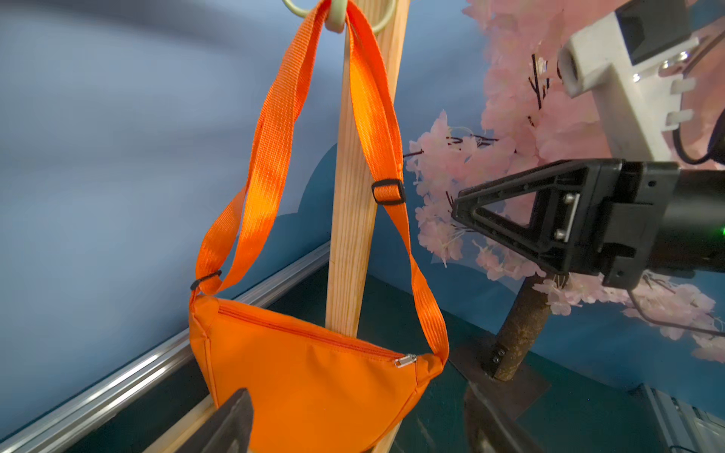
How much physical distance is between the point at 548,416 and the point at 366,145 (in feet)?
1.706

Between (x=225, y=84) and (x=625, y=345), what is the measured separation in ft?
2.665

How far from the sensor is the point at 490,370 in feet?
1.566

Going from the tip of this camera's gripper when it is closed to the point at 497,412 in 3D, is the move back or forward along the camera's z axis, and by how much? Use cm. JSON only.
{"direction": "back", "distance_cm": 1.7}

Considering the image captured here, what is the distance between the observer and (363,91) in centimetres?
17.7

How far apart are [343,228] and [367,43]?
16.5cm

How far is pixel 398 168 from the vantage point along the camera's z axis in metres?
0.204

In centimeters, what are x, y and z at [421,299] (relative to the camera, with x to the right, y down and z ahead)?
(6.4, 5.5, 25.9)

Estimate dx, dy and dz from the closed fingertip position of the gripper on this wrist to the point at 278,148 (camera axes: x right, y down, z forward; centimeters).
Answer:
(-5.8, -11.3, 8.8)

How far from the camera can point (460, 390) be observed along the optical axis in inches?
17.26

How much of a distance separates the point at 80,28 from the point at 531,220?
40.6 centimetres

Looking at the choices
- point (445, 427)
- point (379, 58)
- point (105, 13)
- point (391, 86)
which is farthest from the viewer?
point (445, 427)

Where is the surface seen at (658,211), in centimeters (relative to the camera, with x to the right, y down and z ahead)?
(15.5, -1.5, 13.1)

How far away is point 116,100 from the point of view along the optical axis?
25.9 cm

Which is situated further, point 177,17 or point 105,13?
point 177,17

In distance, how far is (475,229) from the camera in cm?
20.1

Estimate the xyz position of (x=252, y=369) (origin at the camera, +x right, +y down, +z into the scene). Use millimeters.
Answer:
(-125, 141, 301)

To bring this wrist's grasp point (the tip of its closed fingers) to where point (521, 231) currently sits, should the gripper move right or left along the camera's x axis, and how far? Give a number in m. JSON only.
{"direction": "right", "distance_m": 0.116}

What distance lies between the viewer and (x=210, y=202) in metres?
0.384

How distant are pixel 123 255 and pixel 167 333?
0.139 m

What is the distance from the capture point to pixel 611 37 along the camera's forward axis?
5.95 inches

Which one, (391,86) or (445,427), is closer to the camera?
(391,86)

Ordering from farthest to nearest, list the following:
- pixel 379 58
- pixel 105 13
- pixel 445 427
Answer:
1. pixel 445 427
2. pixel 105 13
3. pixel 379 58

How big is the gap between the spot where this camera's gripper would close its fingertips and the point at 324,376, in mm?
247

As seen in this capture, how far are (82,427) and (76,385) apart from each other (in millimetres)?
48

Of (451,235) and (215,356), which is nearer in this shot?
(215,356)

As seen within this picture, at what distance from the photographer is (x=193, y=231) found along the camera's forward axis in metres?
0.374
